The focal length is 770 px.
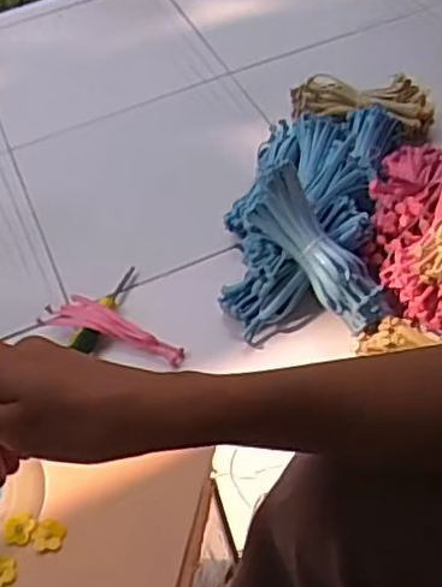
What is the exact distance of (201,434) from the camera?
0.35 metres

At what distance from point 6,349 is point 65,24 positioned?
3.890 ft

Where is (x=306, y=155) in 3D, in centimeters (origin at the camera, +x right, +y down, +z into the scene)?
(11.4, -18.2, 101.1)

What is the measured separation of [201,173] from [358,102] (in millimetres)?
269

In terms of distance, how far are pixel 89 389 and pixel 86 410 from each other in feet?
0.04

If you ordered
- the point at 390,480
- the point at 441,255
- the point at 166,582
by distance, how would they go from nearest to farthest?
the point at 390,480 < the point at 166,582 < the point at 441,255

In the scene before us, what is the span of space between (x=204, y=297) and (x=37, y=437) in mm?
654

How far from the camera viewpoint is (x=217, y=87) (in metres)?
1.25

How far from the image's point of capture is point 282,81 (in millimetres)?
1269

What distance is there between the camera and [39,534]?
54.8cm

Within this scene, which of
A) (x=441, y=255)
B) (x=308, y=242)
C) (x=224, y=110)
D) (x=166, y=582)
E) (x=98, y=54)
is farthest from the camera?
(x=98, y=54)

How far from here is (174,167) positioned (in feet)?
3.96

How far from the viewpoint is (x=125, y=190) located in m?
1.25

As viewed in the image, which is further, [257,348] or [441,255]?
[257,348]

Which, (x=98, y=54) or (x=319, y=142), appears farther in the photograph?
(x=98, y=54)

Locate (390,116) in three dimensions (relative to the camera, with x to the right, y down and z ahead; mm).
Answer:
(242, -252, 1081)

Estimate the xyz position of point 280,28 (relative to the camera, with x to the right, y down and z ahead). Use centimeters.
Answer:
(10.9, -48.5, 140.2)

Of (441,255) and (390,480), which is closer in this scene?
(390,480)

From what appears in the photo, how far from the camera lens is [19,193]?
125.8cm

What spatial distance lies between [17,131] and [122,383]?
3.151ft

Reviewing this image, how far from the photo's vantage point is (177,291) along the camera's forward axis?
39.01 inches

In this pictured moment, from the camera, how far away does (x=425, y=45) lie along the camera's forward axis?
4.226 ft

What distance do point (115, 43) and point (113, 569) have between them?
3.420ft
